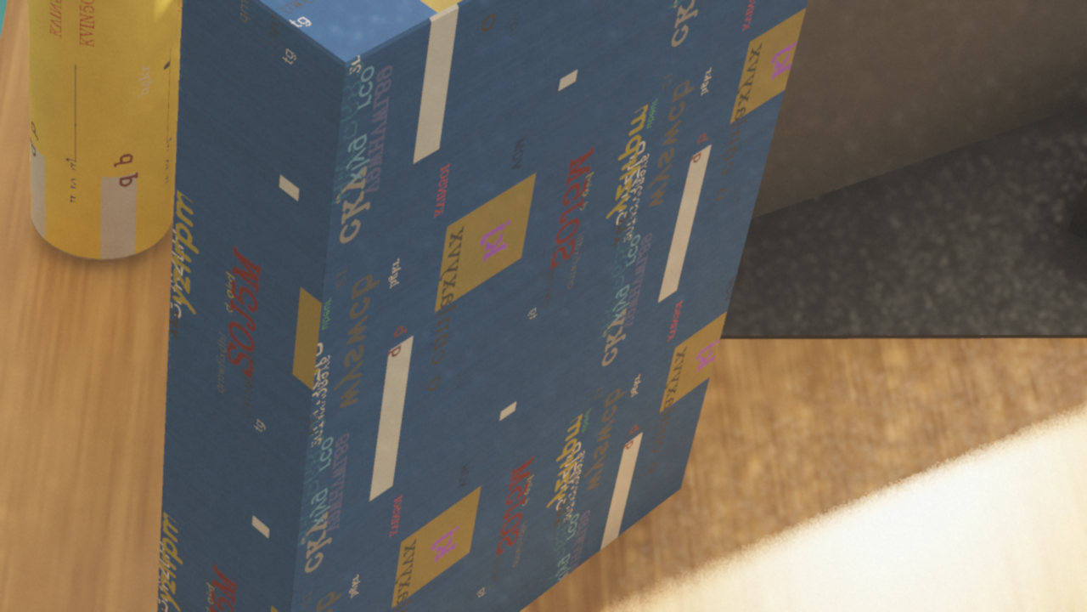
The camera sees the point at x=902, y=154 at a depth of 100.8 cm.
The range offset of the point at x=954, y=3 beyond the point at x=621, y=212 is 25.1 cm.
Looking through the camera, the point at x=723, y=228 is about 76.8 cm away.
The point at x=154, y=503 is at a depth of 83.3 cm.
